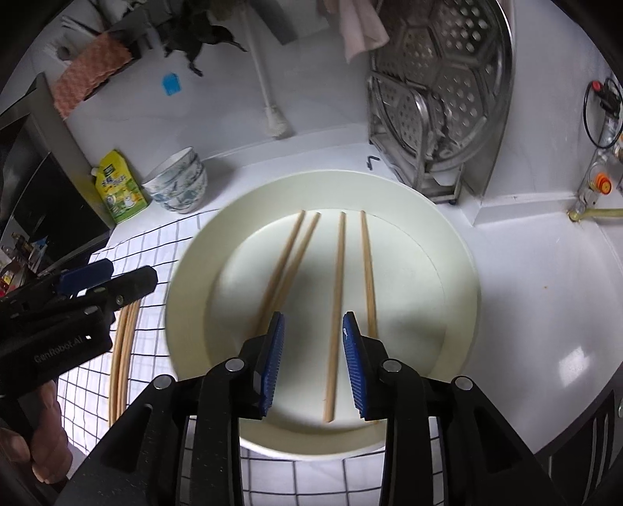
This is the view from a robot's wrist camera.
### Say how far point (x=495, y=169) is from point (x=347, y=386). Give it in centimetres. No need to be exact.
About 31 centimetres.

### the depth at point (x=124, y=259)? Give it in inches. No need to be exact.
About 15 inches.

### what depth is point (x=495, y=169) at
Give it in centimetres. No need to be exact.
About 23 centimetres.

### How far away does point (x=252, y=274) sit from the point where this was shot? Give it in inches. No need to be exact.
About 11 inches.

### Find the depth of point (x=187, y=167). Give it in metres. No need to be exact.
About 0.35 metres.

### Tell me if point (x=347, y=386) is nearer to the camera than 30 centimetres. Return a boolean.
True

